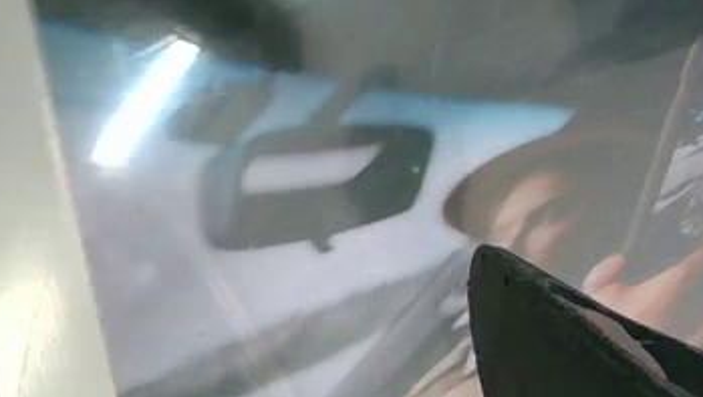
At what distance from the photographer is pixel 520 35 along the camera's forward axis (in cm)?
17.8

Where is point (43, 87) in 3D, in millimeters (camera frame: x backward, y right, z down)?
(-123, -46, -16)

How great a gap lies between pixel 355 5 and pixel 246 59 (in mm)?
21

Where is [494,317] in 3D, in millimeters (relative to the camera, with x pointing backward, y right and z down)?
(-140, 21, 18)

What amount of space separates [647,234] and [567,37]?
10.3 cm

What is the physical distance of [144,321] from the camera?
0.17 m

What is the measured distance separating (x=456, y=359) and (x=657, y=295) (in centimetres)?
8.5

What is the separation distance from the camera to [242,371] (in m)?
0.21

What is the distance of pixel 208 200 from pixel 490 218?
0.08 metres

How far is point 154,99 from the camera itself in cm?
13.9

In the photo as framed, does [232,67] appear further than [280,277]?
No

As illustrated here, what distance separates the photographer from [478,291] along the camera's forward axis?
0.15m

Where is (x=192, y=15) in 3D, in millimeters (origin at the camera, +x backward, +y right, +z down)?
(-133, -25, -29)

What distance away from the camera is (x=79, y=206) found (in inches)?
5.74

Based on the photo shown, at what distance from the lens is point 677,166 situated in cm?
25.2

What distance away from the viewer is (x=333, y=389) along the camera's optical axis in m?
0.24

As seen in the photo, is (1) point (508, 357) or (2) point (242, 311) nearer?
(1) point (508, 357)

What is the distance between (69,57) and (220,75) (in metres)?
0.03

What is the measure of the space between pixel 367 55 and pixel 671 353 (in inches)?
3.05

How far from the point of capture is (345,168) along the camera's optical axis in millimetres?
177
